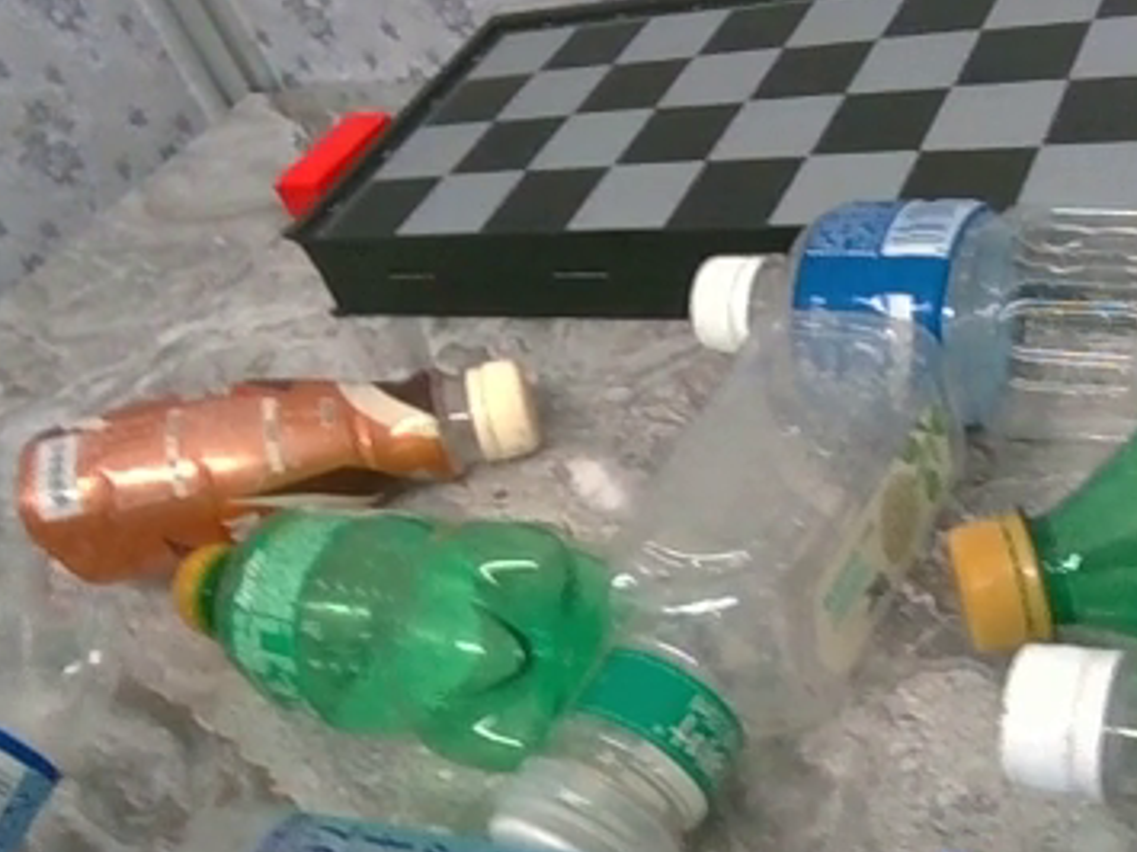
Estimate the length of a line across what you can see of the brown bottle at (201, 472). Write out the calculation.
True size ≈ 16.3 cm
Edges: (28, 527), (523, 371)
Size in pixels = √((523 − 28)² + (527 − 371)²) = 519 px
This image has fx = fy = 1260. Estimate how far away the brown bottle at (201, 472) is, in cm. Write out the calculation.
Distance from the camera = focal length × true size ÷ size in pixels = 1260 × 16.3 ÷ 519 = 39.6 cm
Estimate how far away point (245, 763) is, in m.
0.365
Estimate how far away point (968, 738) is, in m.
0.298
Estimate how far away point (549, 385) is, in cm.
45.0
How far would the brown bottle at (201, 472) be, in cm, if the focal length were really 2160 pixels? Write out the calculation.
Distance from the camera = focal length × true size ÷ size in pixels = 2160 × 16.3 ÷ 519 = 67.8 cm
